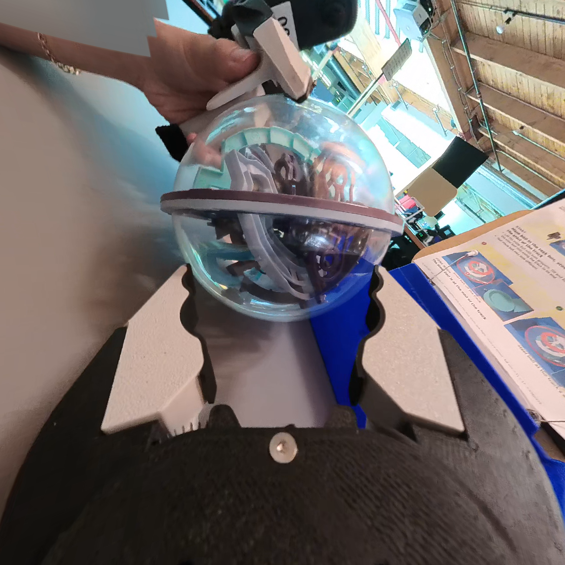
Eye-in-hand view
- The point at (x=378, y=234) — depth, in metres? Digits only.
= 0.120
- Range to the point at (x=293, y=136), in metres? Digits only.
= 0.119
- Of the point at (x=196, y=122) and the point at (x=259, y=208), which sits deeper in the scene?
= point at (x=196, y=122)
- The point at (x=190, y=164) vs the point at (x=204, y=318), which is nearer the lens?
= point at (x=190, y=164)
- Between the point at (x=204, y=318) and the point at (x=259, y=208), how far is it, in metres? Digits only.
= 0.114
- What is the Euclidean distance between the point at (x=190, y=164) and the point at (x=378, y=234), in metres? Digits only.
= 0.108
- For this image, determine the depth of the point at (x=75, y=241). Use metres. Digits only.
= 0.151
